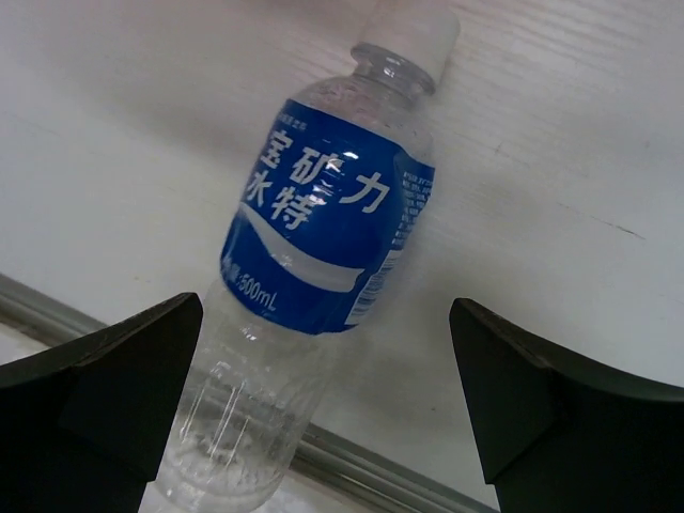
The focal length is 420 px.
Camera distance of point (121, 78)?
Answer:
202 millimetres
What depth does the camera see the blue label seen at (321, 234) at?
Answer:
136 millimetres
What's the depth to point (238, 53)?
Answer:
186 millimetres
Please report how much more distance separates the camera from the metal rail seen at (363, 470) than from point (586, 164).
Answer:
66 millimetres
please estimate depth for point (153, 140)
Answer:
207 millimetres
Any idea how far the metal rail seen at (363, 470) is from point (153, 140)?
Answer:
209 millimetres
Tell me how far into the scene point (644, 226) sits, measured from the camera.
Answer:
170 millimetres
